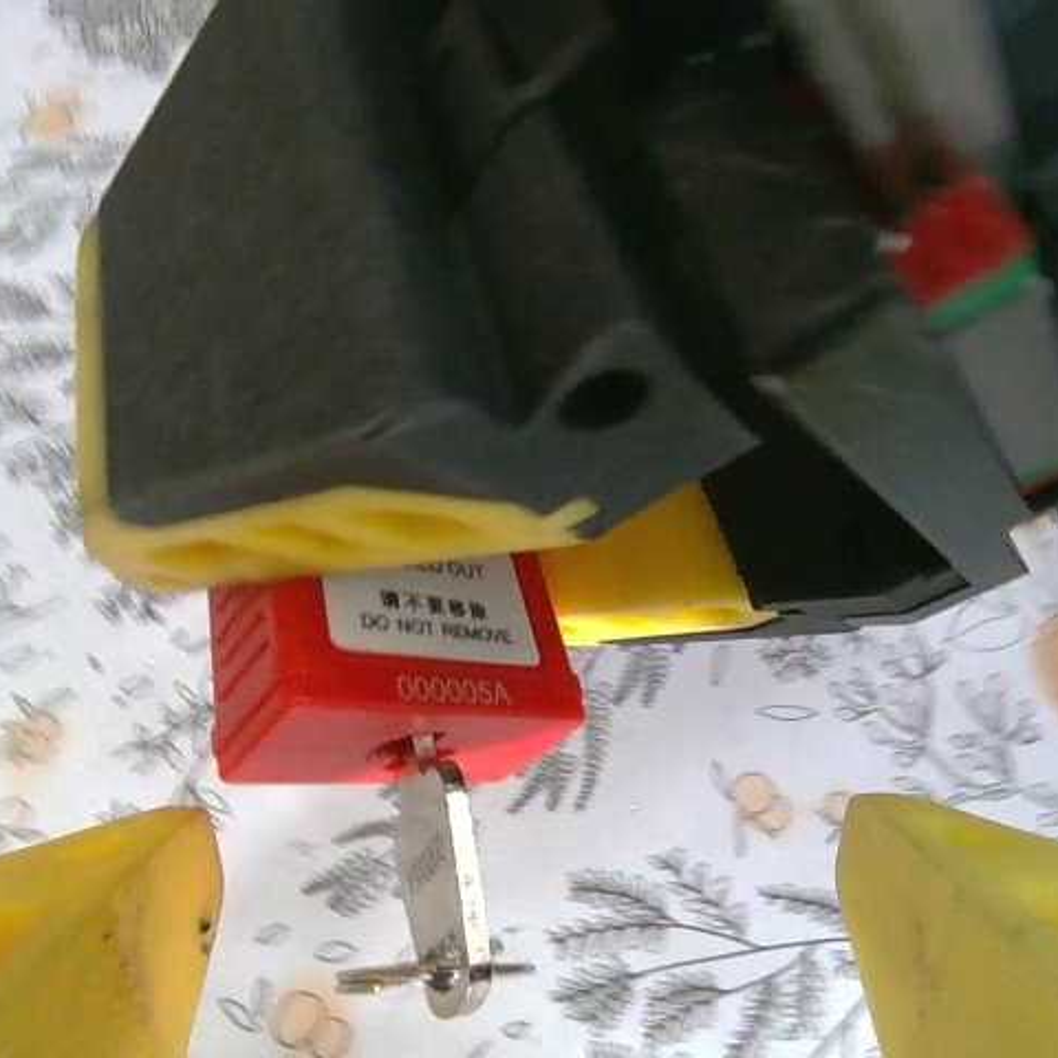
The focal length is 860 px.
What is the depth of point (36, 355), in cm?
20.5
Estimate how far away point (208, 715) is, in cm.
17.1
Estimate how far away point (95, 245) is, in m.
0.082
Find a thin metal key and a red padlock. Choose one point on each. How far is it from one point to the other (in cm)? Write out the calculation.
Thin metal key: at (435, 843), depth ≈ 8.5 cm
Red padlock: at (347, 666), depth ≈ 8.4 cm
Gap across the image ≈ 1.9 cm
Depth gap = 8.5 - 8.4 = 0.1 cm
Straight-line distance = sqrt(gap across the image^2 + depth gap^2) = sqrt(1.9^2 + 0.1^2) = 1.9 cm
